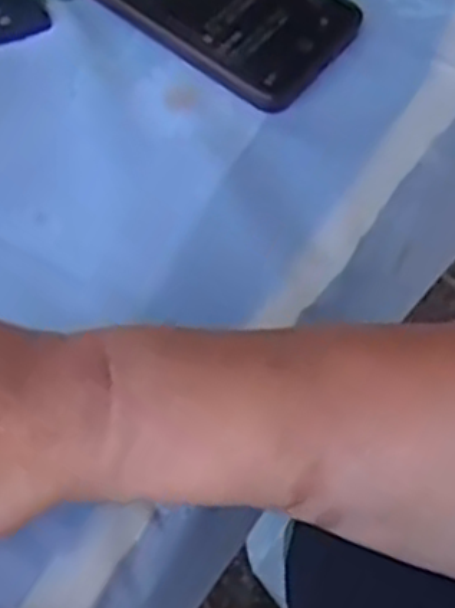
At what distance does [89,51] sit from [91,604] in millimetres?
260

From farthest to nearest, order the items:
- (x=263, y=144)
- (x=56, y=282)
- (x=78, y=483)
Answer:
1. (x=263, y=144)
2. (x=56, y=282)
3. (x=78, y=483)

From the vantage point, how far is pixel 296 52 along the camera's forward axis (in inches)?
17.67

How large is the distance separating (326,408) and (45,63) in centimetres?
23.5

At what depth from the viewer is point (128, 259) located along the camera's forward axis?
14.89 inches

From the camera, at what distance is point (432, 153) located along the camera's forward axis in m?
0.437

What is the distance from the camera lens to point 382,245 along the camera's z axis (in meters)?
0.414

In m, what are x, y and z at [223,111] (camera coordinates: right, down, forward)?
(-0.002, -0.083, 0.431)

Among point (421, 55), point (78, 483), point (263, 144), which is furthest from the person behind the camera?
point (421, 55)

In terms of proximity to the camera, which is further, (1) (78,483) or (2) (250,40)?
(2) (250,40)

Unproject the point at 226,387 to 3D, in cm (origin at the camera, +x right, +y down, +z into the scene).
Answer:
(0.0, 2.5, 28.7)

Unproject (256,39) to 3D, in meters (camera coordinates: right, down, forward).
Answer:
(0.013, -0.118, 0.449)

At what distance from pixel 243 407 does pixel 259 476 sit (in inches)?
0.86

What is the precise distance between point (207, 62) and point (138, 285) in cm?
12.3

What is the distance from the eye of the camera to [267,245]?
0.385m

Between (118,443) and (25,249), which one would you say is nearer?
(118,443)

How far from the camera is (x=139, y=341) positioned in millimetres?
294

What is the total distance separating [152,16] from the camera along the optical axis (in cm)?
44.5

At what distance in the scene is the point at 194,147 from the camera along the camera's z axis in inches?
16.19

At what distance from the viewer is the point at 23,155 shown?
410mm

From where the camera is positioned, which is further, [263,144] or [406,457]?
[263,144]

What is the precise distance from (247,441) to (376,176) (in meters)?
0.175
